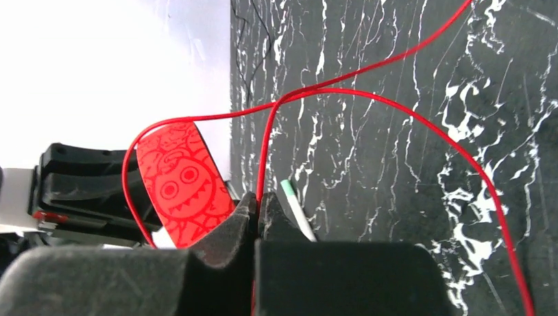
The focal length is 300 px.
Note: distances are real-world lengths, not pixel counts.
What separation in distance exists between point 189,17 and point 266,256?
71.4 centimetres

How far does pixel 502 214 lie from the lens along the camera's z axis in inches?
7.43

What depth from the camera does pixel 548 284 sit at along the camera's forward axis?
17.1 centimetres

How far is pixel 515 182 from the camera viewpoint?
18.1 cm

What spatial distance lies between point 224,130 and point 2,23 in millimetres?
462

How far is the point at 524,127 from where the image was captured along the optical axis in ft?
0.572

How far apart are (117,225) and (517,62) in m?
0.303

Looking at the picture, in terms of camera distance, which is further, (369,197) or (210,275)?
(369,197)

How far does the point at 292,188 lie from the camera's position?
1.513 feet

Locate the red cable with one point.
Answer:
(369, 95)

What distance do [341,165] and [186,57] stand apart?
0.491 meters

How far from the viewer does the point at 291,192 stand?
17.89 inches

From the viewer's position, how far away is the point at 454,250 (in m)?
0.222

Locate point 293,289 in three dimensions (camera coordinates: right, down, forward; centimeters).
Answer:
(0.1, 1.3, 3.0)

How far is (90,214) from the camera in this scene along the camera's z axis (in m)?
0.220

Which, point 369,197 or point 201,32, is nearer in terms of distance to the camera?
point 369,197

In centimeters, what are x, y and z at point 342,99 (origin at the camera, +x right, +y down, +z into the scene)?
(6.9, -6.5, 32.8)
